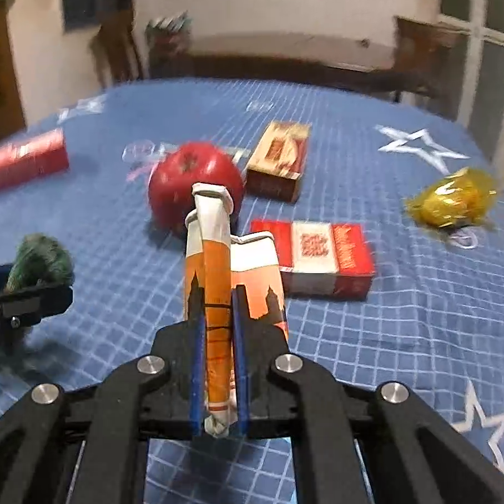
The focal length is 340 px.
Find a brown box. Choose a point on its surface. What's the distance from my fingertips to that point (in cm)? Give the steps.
Where the fingertips would meet: at (224, 310), depth ≈ 12.9 cm
Brown box: at (279, 159), depth ≈ 33.7 cm
Ahead = object depth − fingertip depth = 33.7 − 12.9 = 20.8 cm
Right of the fingertips ≈ 5.7 cm
Down from the fingertips ≈ -9.5 cm
Straight-line distance = √(ahead² + right² + down²) = √(20.8² + 5.7² + (-9.5)²) = 23.6 cm
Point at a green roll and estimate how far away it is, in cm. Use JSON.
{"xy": [40, 264], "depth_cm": 15.1}
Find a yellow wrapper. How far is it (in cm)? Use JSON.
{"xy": [454, 197], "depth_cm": 26.0}
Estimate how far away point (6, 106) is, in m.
1.255
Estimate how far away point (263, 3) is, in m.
1.860
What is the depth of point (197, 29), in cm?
210.6
